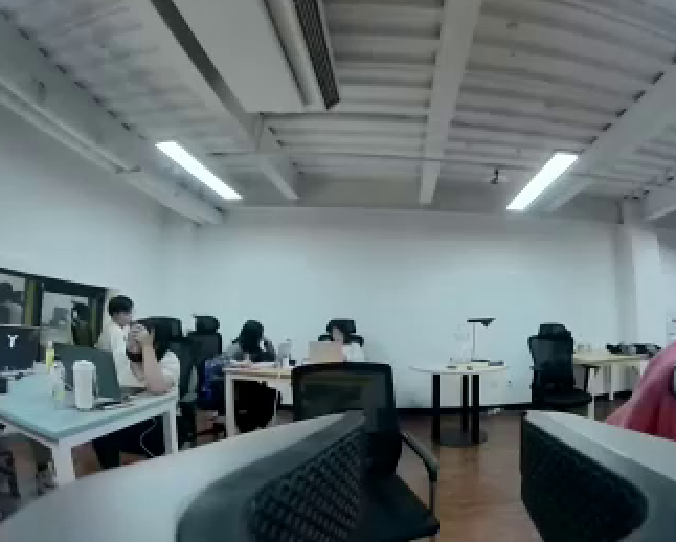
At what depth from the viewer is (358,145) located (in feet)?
10.502

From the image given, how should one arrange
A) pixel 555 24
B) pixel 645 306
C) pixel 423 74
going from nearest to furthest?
1. pixel 555 24
2. pixel 423 74
3. pixel 645 306

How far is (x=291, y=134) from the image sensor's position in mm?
3149

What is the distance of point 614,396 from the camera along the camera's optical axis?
296.9 centimetres

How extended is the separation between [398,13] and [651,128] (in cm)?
208.8

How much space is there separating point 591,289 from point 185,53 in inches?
189.44

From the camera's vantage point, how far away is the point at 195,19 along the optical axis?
142.5 centimetres

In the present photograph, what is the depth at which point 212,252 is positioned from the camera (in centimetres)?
430.7

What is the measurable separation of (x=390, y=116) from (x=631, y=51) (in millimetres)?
1968

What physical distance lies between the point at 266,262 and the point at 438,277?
2150 mm

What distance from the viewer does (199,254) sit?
170.49 inches

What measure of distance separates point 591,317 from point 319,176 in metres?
4.065

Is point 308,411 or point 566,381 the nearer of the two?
point 308,411

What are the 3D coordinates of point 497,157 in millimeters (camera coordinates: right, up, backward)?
(1644, 1246, -2968)

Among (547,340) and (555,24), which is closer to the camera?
(555,24)

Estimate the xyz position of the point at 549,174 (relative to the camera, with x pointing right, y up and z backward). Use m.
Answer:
(1.599, 0.777, -2.016)

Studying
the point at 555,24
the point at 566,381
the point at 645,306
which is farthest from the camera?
the point at 645,306

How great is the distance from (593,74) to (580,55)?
239mm

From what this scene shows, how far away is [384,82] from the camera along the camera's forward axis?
86.15 inches

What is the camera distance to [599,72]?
57.98 inches

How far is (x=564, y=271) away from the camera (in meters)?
3.380

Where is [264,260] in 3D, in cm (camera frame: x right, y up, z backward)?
(-92.7, 13.0, -414.6)
